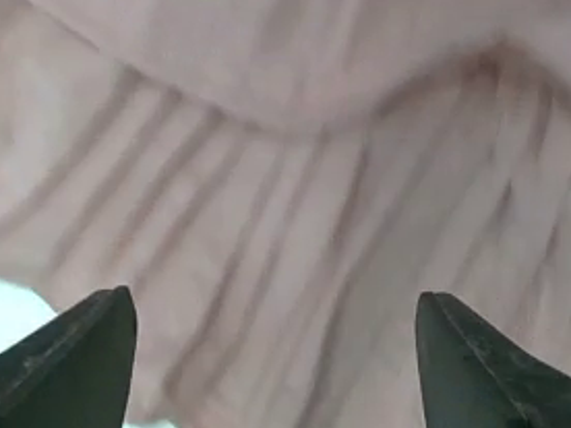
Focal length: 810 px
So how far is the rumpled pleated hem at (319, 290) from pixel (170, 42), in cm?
Best guess: 9.3 cm.

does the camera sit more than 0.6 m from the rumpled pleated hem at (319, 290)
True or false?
False.

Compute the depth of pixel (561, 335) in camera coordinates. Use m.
Roughly 0.237 m from the viewpoint.

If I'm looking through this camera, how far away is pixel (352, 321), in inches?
About 10.7 in from the camera.

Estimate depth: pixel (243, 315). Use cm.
26.3 cm, roughly.

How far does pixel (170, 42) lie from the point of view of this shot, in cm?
Close to 23.3 cm.

